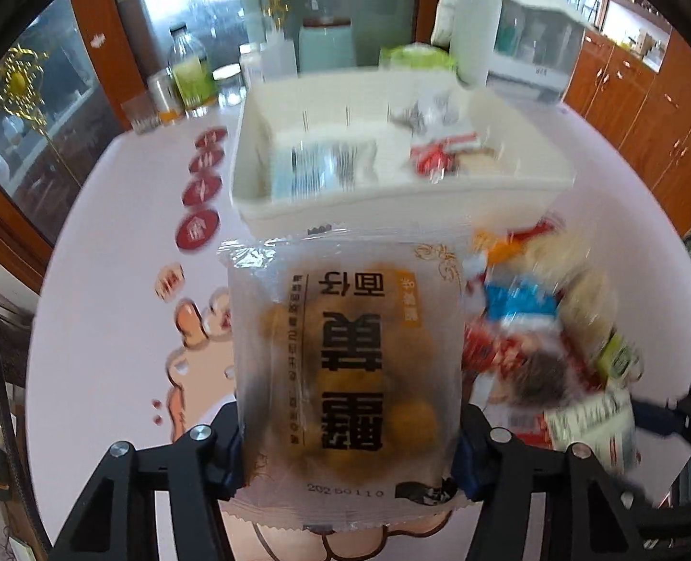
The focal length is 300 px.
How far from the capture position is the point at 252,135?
282 mm

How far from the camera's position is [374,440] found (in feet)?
0.233

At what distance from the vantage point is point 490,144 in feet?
1.097

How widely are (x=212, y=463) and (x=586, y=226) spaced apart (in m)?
0.442

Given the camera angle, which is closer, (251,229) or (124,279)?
(251,229)

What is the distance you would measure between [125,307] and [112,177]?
30.6cm

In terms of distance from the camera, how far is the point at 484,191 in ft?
0.702

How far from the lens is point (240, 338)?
3.12 inches

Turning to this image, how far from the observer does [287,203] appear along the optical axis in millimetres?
188

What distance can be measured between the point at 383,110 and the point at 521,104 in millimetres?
355

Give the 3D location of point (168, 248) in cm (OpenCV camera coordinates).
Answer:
(-19.4, -3.8, 28.2)

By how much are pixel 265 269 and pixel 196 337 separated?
0.610 ft

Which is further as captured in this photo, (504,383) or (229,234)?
(229,234)

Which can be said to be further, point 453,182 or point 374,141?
point 374,141

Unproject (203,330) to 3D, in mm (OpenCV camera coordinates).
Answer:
(-123, 42, 233)

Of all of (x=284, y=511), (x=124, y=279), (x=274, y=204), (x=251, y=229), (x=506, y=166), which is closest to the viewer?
(x=284, y=511)

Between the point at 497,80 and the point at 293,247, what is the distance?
58.2 centimetres

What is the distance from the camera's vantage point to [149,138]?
1.409 ft

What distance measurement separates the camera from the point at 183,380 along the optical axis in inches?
8.28

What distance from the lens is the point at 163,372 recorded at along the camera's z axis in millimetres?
213

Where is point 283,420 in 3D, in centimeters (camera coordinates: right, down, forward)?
(-1.7, 3.8, 7.2)

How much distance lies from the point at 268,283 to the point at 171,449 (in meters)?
0.057

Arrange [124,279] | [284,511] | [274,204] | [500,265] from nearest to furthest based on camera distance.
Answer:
[284,511]
[274,204]
[500,265]
[124,279]
